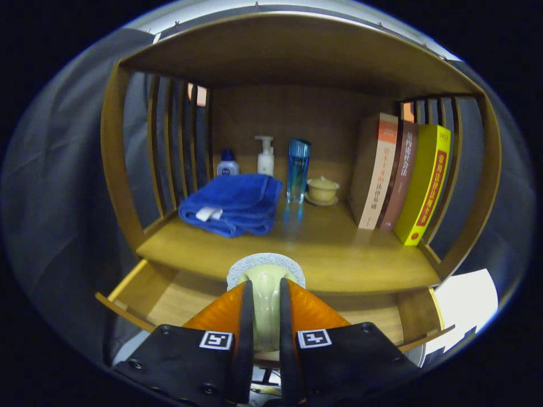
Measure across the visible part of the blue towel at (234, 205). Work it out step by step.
Physical size ≈ 19.8 cm
Edge pixels: (178, 209), (277, 203)
Apparent size = √((277 - 178)² + (209 - 203)²) = 99 px
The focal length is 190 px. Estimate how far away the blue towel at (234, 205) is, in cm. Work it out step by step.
Depth = focal length × physical size / apparent size = 190 × 19.8 / 99 = 38.0 cm
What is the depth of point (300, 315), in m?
0.086
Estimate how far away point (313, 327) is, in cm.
7.3
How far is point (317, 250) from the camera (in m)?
0.301
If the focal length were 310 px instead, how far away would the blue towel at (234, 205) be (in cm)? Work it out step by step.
Depth = focal length × physical size / apparent size = 310 × 19.8 / 99 = 62.0 cm
